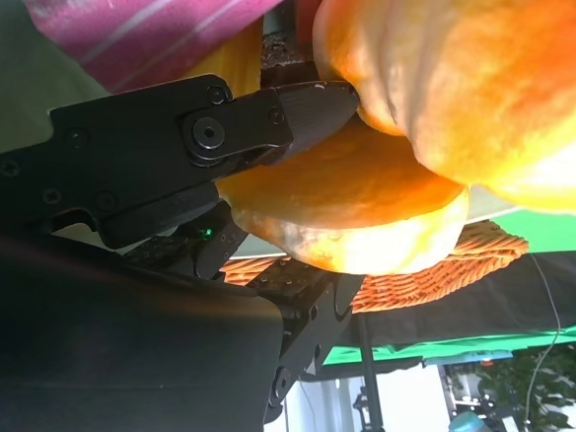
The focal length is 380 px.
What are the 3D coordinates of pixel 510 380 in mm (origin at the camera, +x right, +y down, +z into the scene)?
(1973, 1458, 3383)

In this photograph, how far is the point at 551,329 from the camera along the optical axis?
83.4 cm

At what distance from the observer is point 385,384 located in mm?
1735

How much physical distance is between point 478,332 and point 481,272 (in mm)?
650

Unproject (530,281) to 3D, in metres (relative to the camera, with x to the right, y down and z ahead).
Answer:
(0.552, 0.150, 0.866)

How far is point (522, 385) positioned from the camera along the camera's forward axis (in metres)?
3.329

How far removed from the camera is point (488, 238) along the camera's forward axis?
0.734 feet

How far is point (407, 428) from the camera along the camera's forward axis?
167.3cm

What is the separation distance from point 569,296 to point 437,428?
111.2 centimetres

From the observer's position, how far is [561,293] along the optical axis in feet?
2.813

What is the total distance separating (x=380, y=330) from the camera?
82.7 cm

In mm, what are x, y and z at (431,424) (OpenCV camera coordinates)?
(630, 917, 1682)

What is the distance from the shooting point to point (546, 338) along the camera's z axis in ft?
2.899

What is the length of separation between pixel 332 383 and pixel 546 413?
3.023 meters

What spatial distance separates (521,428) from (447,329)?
436mm

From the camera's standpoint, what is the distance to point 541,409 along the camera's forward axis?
134.80 inches
